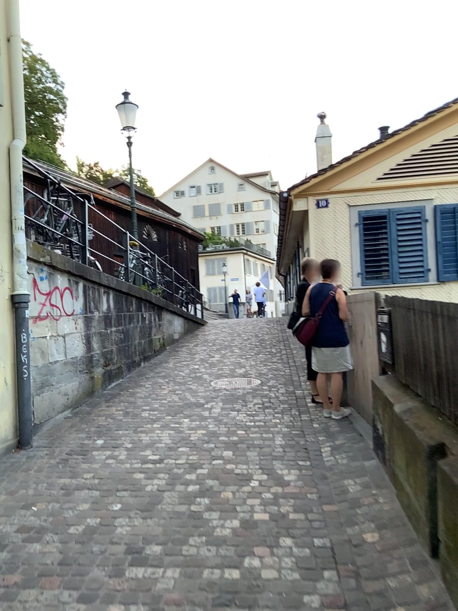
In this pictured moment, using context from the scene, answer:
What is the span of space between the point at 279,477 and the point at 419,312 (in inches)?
62.5

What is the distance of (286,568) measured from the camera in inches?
99.6

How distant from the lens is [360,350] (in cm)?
452

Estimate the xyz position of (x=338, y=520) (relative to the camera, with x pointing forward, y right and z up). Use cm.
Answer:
(294, 64, -129)

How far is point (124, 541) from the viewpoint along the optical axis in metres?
2.80

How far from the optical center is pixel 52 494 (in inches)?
135

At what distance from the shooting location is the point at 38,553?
8.82 feet

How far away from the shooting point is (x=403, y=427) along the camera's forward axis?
2.83m

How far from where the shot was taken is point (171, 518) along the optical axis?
3.06 metres

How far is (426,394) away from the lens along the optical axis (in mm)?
2879

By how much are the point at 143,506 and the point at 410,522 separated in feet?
5.28

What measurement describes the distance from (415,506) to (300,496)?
856 millimetres

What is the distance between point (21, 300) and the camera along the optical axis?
4.54 meters

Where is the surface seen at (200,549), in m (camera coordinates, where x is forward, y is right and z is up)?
(2.72, -0.15, -1.34)

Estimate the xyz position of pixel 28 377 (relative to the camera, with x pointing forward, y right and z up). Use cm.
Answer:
(466, -184, -72)
